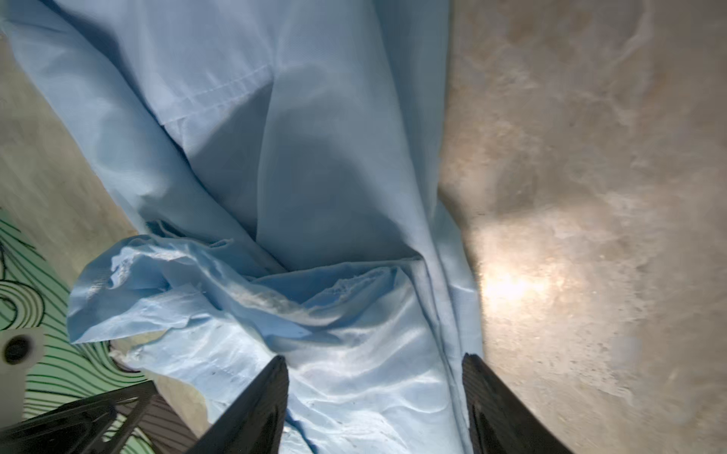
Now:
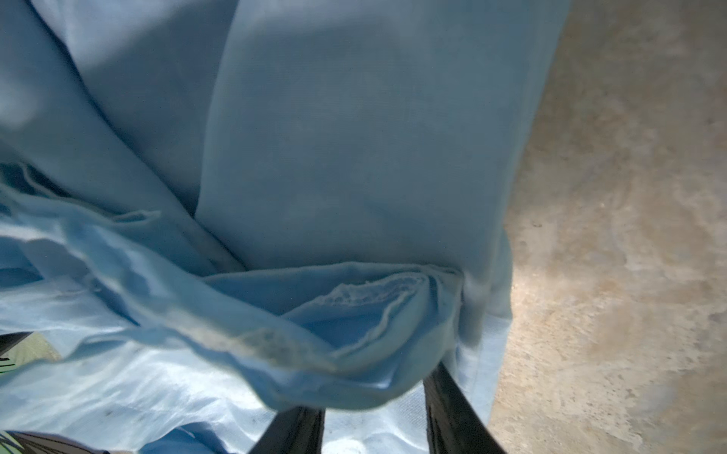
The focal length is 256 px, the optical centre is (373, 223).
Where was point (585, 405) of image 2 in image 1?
[570, 363]
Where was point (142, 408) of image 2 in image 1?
[233, 373]
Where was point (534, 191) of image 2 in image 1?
[471, 189]
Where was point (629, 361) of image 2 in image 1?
[589, 316]
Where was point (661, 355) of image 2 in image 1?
[613, 308]
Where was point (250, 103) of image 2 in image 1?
[280, 163]
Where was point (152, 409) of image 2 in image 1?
[239, 374]
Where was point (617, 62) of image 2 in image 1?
[497, 99]
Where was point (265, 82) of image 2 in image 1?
[287, 150]
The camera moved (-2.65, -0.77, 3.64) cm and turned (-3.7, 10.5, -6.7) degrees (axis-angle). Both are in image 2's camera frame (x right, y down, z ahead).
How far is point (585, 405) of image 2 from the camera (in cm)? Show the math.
Match in image 1: (570, 363)
Lens distortion: small, but non-square pixels can throw off triangulation
Estimated depth ≈ 11.1 cm
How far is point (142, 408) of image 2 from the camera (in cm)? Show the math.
Match in image 1: (233, 373)
Lens distortion: small, but non-square pixels can throw off triangulation
Estimated depth ≈ 9.9 cm
